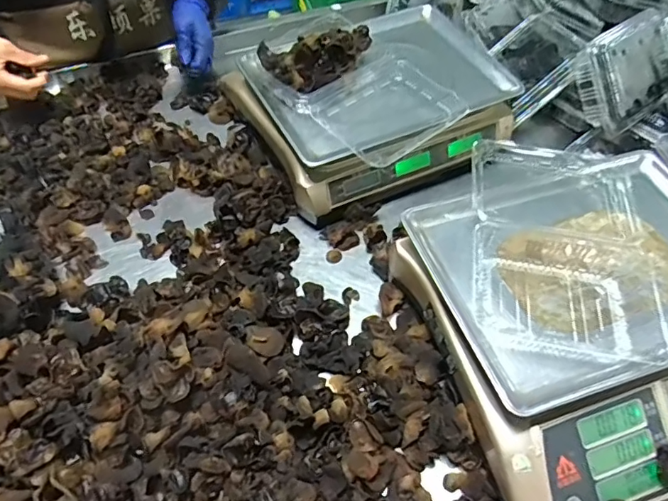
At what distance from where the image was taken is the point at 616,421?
0.515m

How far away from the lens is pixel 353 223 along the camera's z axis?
72.0 centimetres

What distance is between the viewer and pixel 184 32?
80.8cm

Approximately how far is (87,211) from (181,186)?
13.4 cm

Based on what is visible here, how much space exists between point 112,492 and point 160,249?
323 mm

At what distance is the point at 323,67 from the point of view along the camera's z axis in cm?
70.8

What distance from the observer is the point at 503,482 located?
0.488 metres

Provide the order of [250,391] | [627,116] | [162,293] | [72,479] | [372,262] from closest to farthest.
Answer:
[72,479], [250,391], [162,293], [372,262], [627,116]

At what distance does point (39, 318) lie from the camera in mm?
588

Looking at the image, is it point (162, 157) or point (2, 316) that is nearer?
point (2, 316)

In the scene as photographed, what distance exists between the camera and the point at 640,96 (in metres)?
0.763

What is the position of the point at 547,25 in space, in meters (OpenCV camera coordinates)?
(0.333, -0.351, 0.852)

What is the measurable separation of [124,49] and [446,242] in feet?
2.088

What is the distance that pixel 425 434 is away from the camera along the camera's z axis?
1.708 feet

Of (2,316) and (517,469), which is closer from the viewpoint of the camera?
(517,469)

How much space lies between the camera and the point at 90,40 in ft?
2.653

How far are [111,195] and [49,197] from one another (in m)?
0.080

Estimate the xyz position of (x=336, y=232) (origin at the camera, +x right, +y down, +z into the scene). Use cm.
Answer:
(0.2, -2.3, 69.6)

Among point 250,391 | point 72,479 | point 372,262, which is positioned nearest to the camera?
point 72,479

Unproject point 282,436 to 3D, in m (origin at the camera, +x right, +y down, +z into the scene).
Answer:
(-0.054, 0.189, 0.511)

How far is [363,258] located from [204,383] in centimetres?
27.7

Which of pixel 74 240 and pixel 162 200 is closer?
pixel 74 240

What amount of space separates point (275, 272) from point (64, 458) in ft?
1.011
